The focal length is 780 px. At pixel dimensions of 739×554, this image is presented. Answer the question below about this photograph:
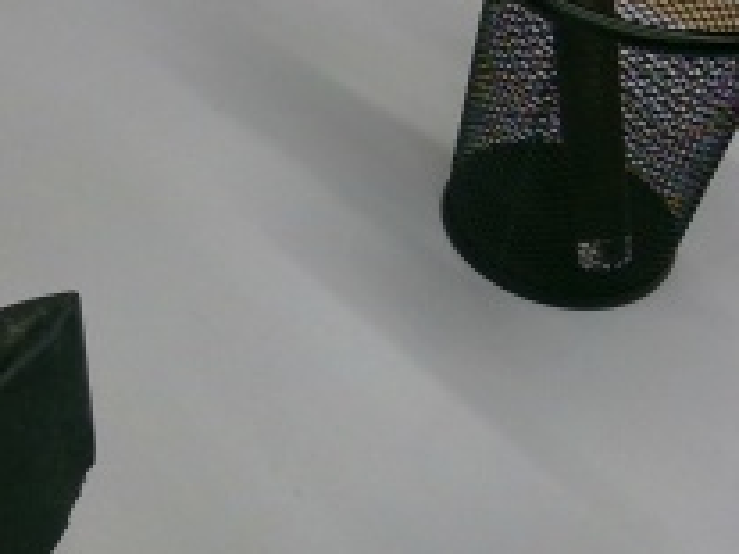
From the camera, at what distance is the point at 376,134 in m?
0.308

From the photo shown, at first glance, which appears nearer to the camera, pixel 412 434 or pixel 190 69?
pixel 412 434

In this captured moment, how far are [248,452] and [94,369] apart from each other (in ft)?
0.172

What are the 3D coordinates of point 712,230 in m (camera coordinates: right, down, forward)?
(0.124, -0.017, 0.285)

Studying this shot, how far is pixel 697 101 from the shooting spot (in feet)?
0.654

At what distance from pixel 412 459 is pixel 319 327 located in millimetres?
52

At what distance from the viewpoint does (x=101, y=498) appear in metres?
0.193

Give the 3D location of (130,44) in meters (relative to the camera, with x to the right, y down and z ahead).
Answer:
(-0.106, -0.102, 0.340)

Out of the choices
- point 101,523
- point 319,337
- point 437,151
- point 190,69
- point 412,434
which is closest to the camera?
point 101,523

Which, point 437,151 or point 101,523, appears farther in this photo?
point 437,151

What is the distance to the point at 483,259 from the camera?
25.5cm

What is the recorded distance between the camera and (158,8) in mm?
362

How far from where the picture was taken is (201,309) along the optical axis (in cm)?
23.9

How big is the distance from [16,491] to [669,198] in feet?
0.662

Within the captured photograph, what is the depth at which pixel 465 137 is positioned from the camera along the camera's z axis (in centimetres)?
24.8

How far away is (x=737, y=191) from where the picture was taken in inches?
11.91

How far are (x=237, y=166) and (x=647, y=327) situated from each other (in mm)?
154

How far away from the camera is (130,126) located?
298 millimetres

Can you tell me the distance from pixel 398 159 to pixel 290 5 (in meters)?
0.125

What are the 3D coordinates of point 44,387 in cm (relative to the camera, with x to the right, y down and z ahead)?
(-3.3, 1.1, 7.8)

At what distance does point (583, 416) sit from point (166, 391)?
0.390 ft

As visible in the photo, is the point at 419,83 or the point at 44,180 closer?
the point at 44,180

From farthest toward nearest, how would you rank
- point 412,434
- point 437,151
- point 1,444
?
point 437,151
point 412,434
point 1,444
